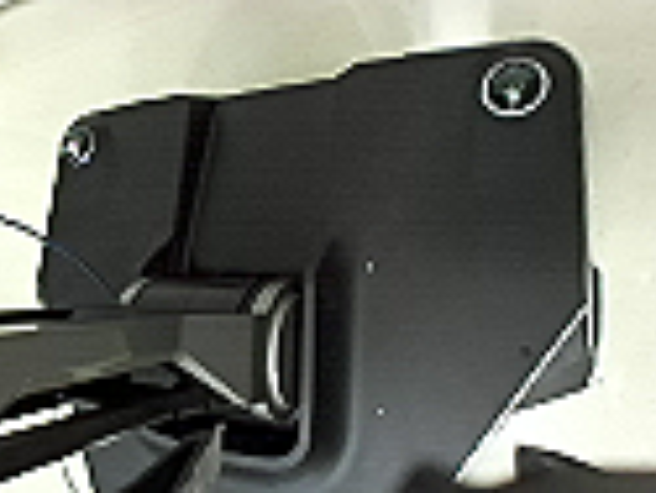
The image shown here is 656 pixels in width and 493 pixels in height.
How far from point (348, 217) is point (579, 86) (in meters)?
0.224

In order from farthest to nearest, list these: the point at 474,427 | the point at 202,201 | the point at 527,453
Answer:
the point at 202,201
the point at 474,427
the point at 527,453

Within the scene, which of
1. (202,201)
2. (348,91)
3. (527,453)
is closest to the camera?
(527,453)

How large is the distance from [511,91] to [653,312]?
0.375 meters

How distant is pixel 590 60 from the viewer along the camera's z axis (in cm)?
65.8

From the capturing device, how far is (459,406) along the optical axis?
403mm

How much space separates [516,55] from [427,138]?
102 millimetres

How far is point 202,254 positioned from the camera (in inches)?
22.08

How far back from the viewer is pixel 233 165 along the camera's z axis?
57.8cm

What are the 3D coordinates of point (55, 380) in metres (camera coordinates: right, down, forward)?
(-0.139, 0.068, 0.232)

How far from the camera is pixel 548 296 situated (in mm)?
401

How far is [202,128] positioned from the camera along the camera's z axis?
588 millimetres

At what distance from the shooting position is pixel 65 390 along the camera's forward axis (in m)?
0.305

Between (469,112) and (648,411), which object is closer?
(469,112)

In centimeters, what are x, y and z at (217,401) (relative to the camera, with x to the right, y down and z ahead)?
(-8.6, 12.1, 36.6)

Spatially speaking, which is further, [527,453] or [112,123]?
[112,123]

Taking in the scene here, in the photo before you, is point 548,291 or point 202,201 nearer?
point 548,291

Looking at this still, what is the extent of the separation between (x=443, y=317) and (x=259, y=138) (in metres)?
0.308

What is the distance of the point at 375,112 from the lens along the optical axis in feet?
1.535

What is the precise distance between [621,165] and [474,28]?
0.279 m

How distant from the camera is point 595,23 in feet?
2.161

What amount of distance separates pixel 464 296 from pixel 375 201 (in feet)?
0.385

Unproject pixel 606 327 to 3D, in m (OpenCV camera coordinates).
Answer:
(0.350, 0.103, 0.628)
